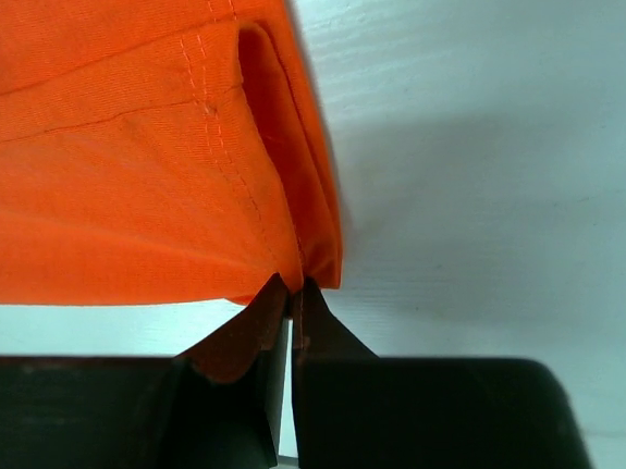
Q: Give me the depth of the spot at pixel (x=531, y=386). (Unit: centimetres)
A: about 3.4 cm
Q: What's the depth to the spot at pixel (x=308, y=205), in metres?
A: about 0.134 m
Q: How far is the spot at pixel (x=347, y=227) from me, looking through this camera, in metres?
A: about 0.142 m
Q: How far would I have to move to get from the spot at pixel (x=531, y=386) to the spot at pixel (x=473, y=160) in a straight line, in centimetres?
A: about 9.2 cm
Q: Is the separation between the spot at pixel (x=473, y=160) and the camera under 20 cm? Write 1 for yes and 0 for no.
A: 1
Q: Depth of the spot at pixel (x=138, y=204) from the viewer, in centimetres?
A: about 14.7 cm
